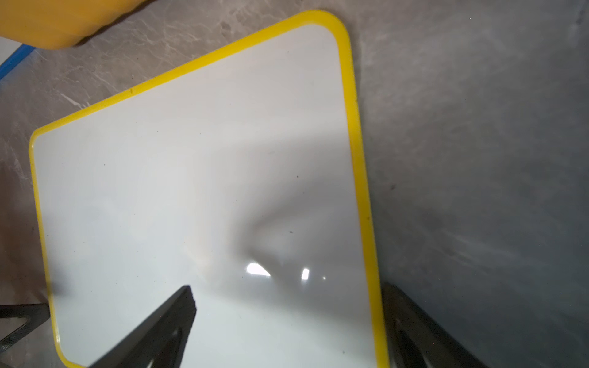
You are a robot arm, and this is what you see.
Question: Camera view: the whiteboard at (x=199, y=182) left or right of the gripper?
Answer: Left.

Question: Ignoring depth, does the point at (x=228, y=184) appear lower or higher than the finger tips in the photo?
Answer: Higher.

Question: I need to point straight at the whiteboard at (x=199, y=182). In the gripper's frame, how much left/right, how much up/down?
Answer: Left: 5.7 cm; up: 2.9 cm.

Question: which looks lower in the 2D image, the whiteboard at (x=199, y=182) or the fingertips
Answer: The fingertips.

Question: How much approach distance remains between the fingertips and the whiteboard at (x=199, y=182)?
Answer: 5.3 cm.

